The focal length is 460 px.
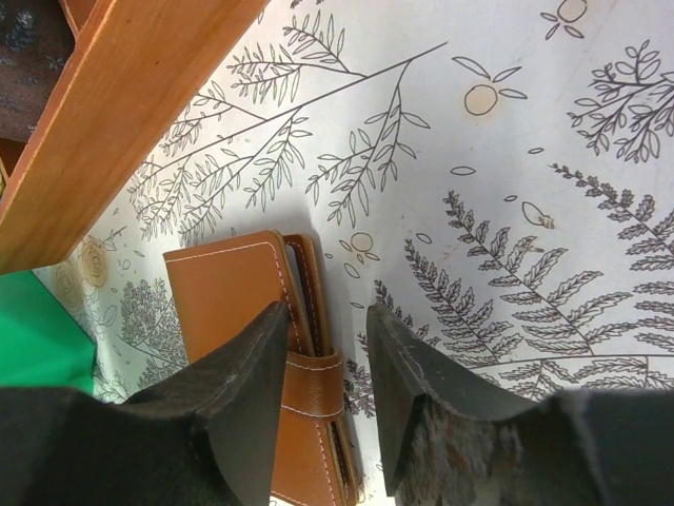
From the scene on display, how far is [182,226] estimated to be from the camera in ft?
0.665

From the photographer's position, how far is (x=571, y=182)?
113 mm

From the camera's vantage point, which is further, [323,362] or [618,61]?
[323,362]

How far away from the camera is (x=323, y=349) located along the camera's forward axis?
0.511ft

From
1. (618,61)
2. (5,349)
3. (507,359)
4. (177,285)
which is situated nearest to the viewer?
(618,61)

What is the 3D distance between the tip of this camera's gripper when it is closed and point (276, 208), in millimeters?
46

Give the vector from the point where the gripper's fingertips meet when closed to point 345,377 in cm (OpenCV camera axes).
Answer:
(0.6, 2.5, 1.6)

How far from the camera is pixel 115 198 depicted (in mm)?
230

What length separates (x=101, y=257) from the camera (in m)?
0.248

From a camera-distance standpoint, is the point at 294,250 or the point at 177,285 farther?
the point at 177,285

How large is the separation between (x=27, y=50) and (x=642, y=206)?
17.4cm

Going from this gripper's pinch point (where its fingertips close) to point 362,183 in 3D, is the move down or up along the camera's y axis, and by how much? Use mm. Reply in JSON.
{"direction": "up", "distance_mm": 42}

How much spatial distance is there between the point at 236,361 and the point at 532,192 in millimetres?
85

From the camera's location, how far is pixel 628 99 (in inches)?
4.08

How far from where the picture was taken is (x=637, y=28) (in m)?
0.100

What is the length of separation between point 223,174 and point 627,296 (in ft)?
0.466

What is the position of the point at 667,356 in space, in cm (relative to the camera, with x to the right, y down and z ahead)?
(7.9, 2.5, 10.8)

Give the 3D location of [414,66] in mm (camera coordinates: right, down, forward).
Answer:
(22, -53, 130)

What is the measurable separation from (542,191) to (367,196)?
0.052 m

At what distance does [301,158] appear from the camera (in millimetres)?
158

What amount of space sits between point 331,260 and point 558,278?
0.072 m

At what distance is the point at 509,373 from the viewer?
5.14 inches

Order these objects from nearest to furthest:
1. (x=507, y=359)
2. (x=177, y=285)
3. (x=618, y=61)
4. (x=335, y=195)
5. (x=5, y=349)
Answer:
1. (x=618, y=61)
2. (x=507, y=359)
3. (x=335, y=195)
4. (x=177, y=285)
5. (x=5, y=349)

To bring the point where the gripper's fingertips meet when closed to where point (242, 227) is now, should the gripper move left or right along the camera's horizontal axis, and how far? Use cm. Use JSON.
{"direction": "left", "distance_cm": 3.5}

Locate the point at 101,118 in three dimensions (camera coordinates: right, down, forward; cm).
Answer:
(-8.7, -5.0, 16.7)

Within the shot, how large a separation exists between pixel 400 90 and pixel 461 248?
49 mm

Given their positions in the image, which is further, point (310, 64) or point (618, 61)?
point (310, 64)
